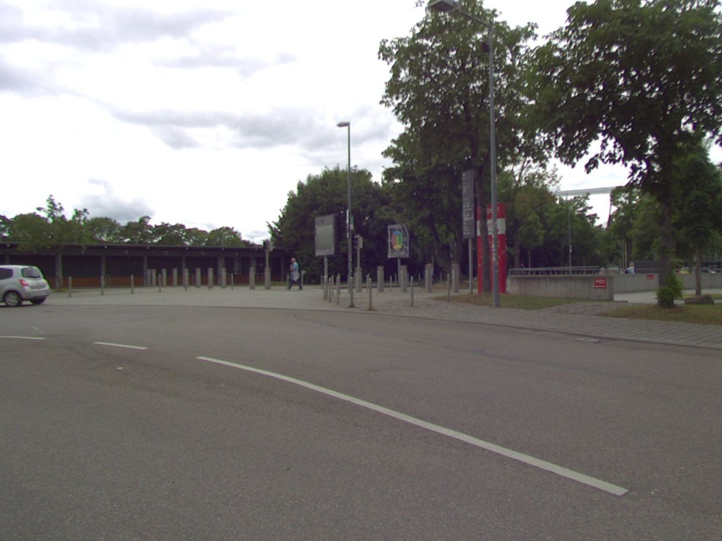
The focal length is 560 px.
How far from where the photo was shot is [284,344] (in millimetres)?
9753

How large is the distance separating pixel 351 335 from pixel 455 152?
998cm

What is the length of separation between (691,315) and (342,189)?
129 ft

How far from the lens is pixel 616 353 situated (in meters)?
7.94

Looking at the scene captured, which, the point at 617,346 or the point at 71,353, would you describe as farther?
the point at 71,353

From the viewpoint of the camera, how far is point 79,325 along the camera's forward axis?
13.6 metres

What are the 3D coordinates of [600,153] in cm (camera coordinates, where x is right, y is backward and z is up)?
(603, -1358, 286)

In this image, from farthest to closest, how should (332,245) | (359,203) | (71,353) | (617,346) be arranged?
(359,203) → (332,245) → (71,353) → (617,346)

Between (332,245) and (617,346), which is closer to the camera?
(617,346)

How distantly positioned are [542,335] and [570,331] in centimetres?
64

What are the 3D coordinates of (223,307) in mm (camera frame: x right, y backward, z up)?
(-4437, -18557, -1156)

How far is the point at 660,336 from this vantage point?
930 cm

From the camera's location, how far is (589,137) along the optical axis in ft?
39.9

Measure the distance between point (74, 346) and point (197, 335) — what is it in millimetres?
2056

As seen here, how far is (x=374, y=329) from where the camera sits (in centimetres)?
1164

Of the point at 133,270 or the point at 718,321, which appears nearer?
the point at 718,321

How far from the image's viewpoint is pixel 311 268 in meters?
50.2

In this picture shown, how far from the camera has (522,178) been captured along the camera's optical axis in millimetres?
42295

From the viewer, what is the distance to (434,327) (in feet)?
38.8

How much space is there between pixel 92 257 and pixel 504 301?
125ft

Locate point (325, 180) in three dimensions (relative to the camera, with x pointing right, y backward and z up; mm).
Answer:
(-3095, -51100, 8005)

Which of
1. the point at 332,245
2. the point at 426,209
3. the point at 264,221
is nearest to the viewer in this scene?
the point at 426,209

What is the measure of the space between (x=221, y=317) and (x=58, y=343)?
4516 mm
